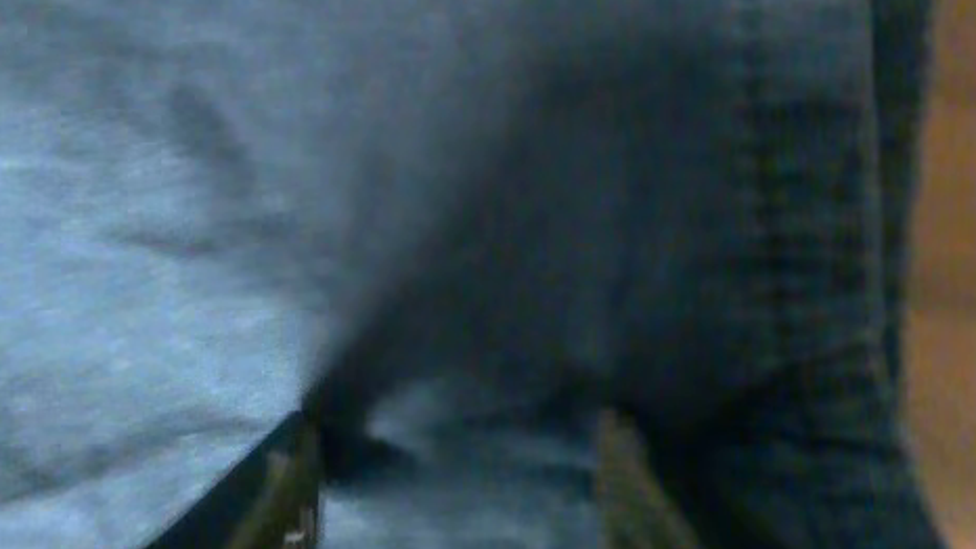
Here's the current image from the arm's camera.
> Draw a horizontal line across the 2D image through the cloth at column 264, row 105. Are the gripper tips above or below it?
below
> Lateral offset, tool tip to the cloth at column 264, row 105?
0.029 m to the left
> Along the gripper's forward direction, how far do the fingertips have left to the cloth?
0.027 m
